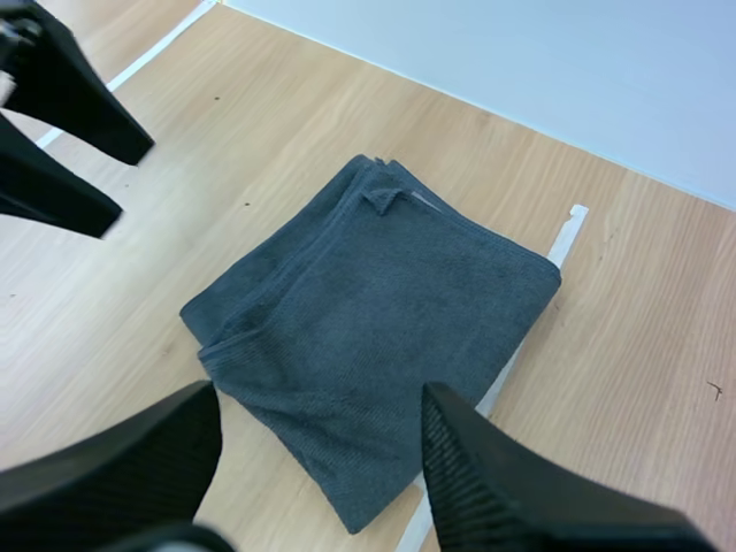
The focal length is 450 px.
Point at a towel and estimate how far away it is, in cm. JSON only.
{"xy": [369, 309], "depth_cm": 31.2}
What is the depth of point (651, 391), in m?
0.295
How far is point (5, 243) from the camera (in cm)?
35.9
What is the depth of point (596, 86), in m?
0.385
